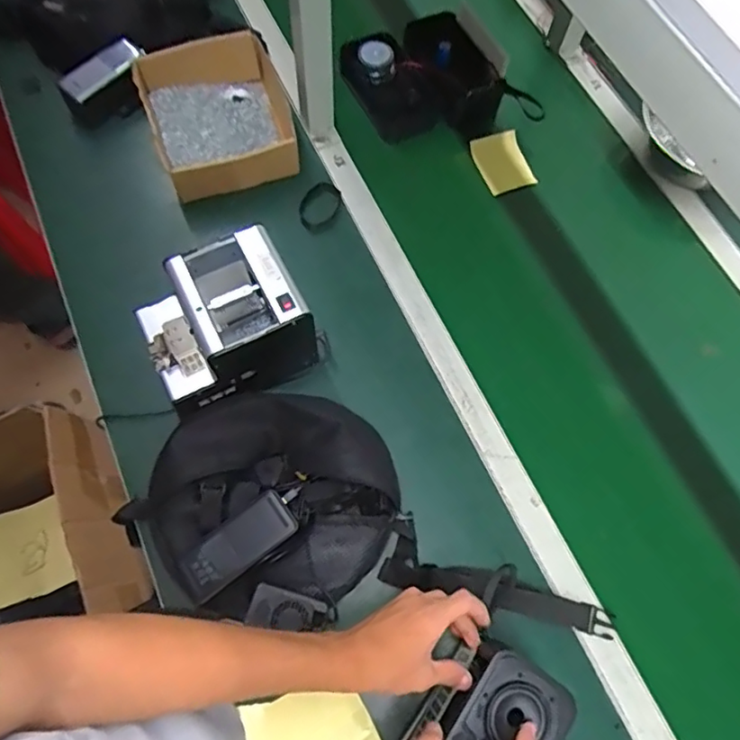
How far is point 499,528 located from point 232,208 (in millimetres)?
551

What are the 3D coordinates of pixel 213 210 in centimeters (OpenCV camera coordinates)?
(-21.6, -22.1, 79.1)

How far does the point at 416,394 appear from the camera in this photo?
729 millimetres

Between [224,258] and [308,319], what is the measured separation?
0.418 ft

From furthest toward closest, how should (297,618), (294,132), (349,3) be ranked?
(349,3), (294,132), (297,618)

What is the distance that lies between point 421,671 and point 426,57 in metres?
0.789

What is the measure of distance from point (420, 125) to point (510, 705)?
29.20 inches

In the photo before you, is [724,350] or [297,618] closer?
[297,618]

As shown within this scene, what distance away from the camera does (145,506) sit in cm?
63.9

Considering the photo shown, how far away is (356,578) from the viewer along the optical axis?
63.7 centimetres

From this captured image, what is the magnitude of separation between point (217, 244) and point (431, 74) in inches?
17.54

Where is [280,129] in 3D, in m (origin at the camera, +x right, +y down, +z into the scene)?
(-0.124, -0.334, 0.793)

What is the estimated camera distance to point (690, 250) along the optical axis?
0.893 m

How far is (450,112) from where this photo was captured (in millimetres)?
842

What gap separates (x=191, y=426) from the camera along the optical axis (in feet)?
2.130

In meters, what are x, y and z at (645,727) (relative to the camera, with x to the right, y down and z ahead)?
(0.284, 0.368, 0.589)

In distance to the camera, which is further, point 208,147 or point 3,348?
point 3,348

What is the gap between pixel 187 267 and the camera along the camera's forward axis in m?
0.630

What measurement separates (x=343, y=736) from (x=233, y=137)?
0.769 meters

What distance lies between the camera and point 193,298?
67.5 cm

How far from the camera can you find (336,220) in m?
0.796

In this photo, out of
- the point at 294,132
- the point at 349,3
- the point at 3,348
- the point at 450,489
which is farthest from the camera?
the point at 3,348

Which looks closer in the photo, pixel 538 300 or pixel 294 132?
pixel 294 132
